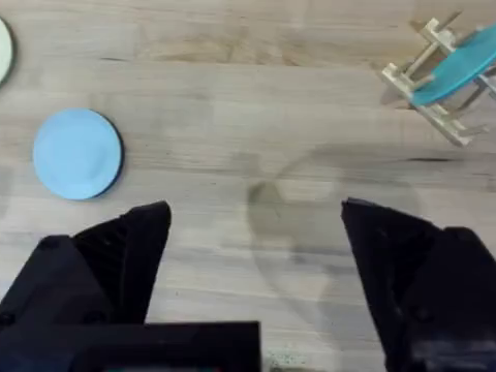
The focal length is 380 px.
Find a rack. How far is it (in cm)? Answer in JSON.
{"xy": [434, 38], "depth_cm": 43.3}
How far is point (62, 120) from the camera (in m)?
0.476
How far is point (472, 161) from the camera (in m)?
0.439
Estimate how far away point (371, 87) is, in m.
0.448
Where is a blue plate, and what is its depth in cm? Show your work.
Pixel: (76, 153)
Edge pixels: (33, 153), (123, 153)
Apparent span = 123 − 33 = 90 px
Physical span ≈ 11.9 cm
Distance = focal length × physical span / apparent span = 380 × 11.9 / 90 = 50.2 cm
